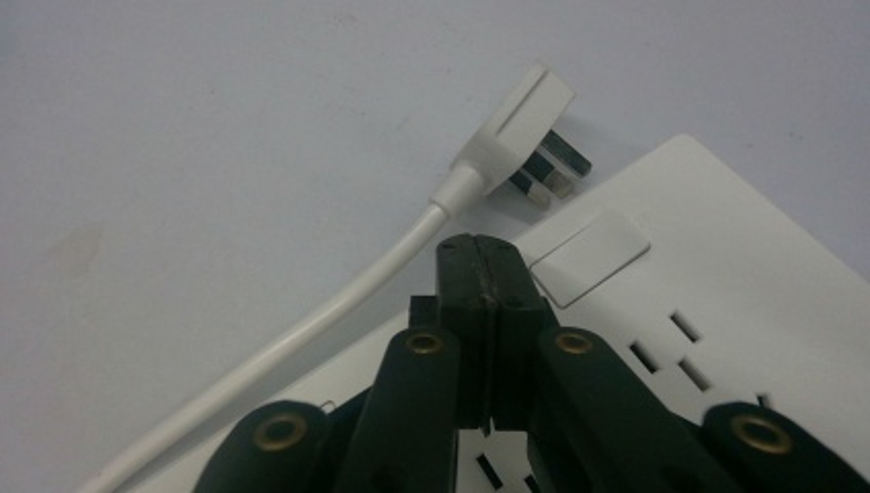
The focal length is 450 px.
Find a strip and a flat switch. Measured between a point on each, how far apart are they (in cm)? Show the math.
Strip: pixel (719, 309), depth: about 10.6 cm
Flat switch: pixel (594, 255), depth: about 11.4 cm
Offset across the image: about 3.0 cm
Depth offset = 11.4 - 10.6 = 0.8 cm
Straight-line distance = sqrt(offset across the image^2 + depth offset^2) = sqrt(3.0^2 + 0.8^2) = 3.1 cm
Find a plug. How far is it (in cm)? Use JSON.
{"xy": [518, 132], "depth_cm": 12.4}
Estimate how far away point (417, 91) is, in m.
0.178
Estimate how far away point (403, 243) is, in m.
0.128
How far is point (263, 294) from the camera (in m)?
0.150
